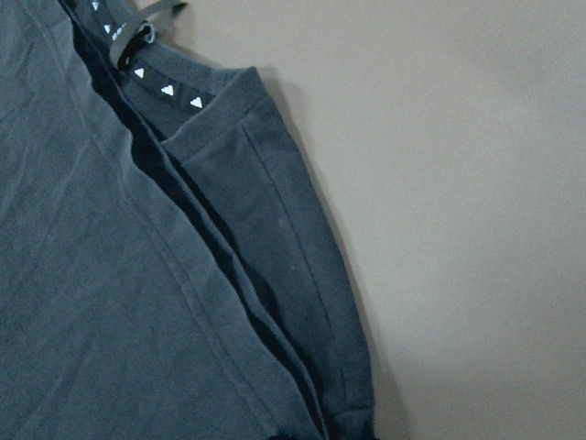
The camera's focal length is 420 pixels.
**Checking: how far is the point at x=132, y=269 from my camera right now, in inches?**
7.6 inches.

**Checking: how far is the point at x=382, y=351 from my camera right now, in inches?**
6.0 inches.

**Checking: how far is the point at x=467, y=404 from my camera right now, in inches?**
5.4 inches.

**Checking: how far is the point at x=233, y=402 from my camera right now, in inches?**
6.2 inches.

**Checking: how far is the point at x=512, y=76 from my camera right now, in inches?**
6.0 inches.

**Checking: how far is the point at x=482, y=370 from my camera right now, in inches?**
5.4 inches.

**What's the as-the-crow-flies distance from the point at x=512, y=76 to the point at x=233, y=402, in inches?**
6.2 inches.

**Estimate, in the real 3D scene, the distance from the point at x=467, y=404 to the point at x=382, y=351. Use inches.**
1.2 inches.

